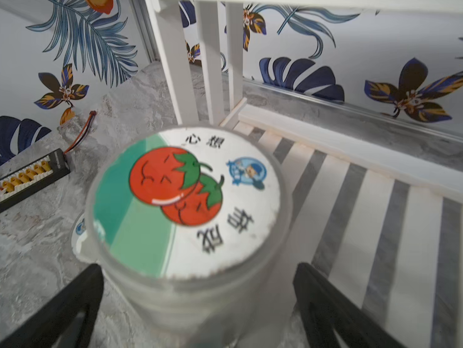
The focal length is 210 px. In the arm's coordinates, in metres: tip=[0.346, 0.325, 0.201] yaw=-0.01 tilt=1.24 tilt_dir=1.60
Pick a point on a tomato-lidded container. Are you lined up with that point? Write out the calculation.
Tomato-lidded container: at (188, 203)
Going straight down, the gripper lands at: (202, 276)
Error right in the image ≈ -0.001 m
Error up in the image ≈ 0.013 m
Image right, in the arm's axes = (cos(yaw), sin(yaw)) = (cos(-0.01), sin(-0.01)) = (1.000, -0.010)
Image up, in the arm's axes = (-sin(yaw), cos(yaw)) = (0.010, 1.000)
Move = error right · image right + error up · image up = -0.001 · (1.000, -0.010) + 0.013 · (0.010, 1.000) = (-0.001, 0.013) m
Target = tip + move = (0.346, 0.325) + (-0.001, 0.013) = (0.345, 0.338) m
Distance to move = √((-0.001)² + 0.013²) = 0.013 m
Lined up (within 0.02 m)? 0.013 < 0.02, so yes
